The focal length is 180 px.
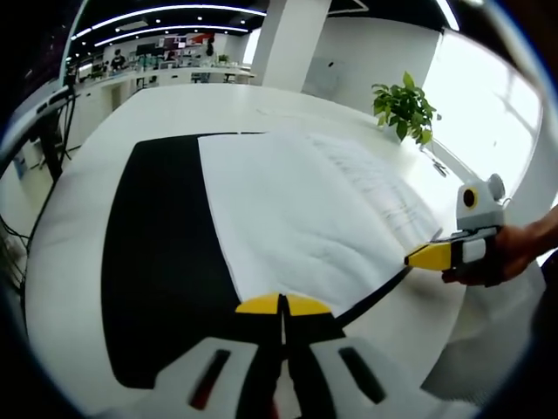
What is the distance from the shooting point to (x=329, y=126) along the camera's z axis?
0.499 metres

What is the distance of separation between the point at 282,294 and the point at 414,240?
192mm

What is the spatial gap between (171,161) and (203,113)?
0.748 ft

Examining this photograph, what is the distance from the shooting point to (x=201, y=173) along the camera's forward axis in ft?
0.654

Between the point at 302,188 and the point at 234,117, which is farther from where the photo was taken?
the point at 234,117

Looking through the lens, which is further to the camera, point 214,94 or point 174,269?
point 214,94

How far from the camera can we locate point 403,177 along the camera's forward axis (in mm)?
375

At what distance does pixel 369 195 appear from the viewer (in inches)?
9.41

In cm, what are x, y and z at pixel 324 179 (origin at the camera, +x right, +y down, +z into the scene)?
(5.9, -4.1, 24.1)

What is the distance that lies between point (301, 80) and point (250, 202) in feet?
10.232

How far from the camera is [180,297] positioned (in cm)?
10.1

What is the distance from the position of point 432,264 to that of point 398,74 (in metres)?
2.889

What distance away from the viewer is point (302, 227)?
172 mm

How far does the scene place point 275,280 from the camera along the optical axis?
0.422ft

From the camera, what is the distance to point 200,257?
0.127 meters

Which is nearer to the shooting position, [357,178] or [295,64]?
[357,178]

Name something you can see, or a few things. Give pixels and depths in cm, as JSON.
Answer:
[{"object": "black cover", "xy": [157, 262], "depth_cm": 11.3}]

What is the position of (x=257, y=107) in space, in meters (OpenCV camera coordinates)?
(-0.067, -0.292, 0.469)
